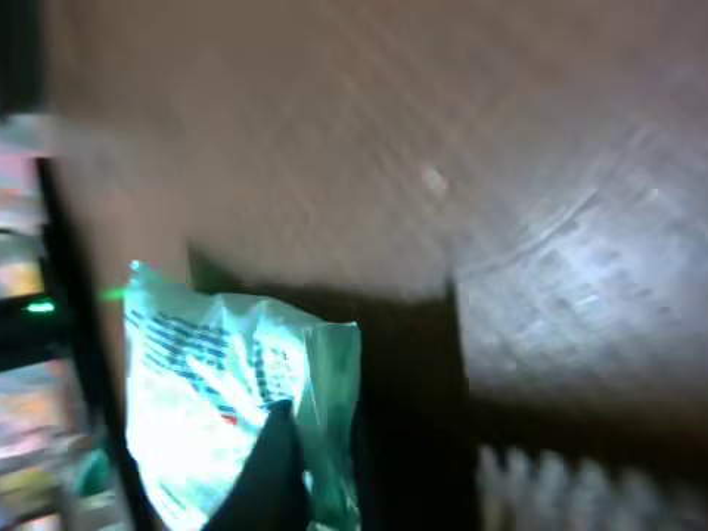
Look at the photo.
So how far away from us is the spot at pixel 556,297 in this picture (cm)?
6 cm
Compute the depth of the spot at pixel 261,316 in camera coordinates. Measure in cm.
10 cm
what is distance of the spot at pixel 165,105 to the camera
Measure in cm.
16 cm
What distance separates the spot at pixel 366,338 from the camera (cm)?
9 cm
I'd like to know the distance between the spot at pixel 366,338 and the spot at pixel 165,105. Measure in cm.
12 cm
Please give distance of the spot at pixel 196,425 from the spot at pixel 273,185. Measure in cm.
7 cm
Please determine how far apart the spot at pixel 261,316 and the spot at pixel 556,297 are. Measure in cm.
6 cm
